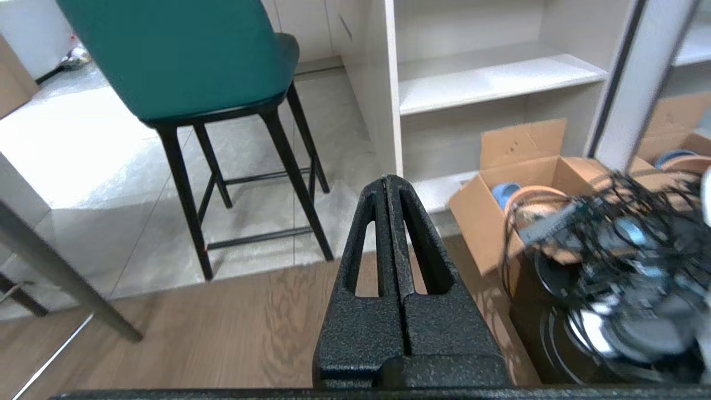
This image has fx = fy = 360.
Would you say point (37, 122) or point (163, 244) is farther from the camera? Tell me briefly. Answer: Point (37, 122) is deeper.
how far past point (600, 268) is point (280, 182), depth-wise
Tell me briefly. Answer: Estimated 2.9 feet.
How much distance lies between point (37, 122) and point (689, 155), point to point? Tell me briefly. Answer: Around 11.4 feet, point to point.
between point (163, 252) and point (191, 368) which is further from camera
Tell me briefly. Answer: Point (163, 252), I'd say.
